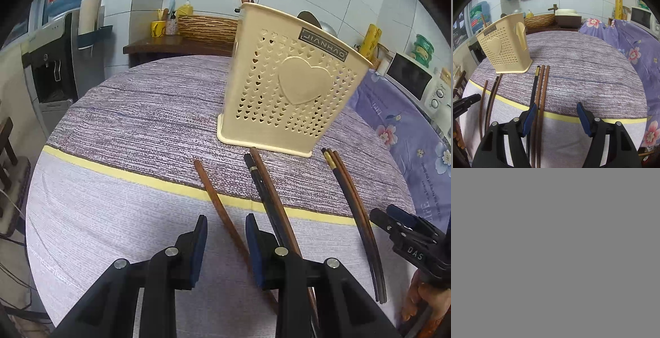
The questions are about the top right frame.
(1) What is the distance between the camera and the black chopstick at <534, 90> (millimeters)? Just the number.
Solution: 163
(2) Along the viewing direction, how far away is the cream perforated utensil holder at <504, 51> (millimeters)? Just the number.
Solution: 152
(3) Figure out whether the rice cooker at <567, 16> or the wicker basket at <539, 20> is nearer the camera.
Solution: rice cooker
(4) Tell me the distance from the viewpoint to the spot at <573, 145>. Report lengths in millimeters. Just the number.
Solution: 92
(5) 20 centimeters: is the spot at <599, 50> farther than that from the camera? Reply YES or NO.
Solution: YES
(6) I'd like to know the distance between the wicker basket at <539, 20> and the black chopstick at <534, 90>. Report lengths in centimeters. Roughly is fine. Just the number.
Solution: 73
